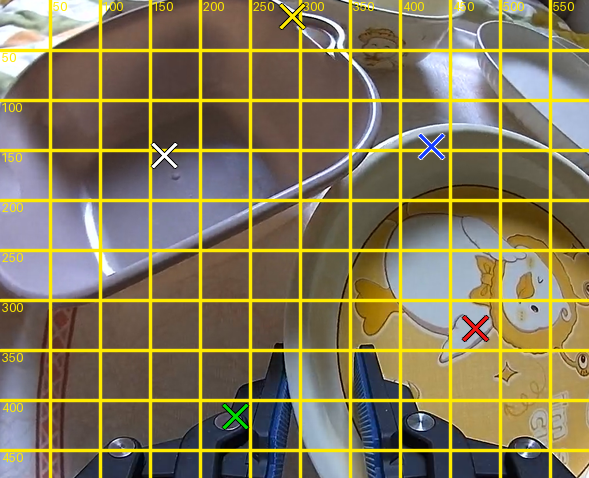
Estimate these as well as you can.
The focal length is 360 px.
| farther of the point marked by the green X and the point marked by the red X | point marked by the red X |
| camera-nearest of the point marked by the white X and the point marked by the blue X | point marked by the blue X |
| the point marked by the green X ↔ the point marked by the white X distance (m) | 0.143 |
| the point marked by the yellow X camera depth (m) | 0.142 |
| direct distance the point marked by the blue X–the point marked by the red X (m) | 0.081 |
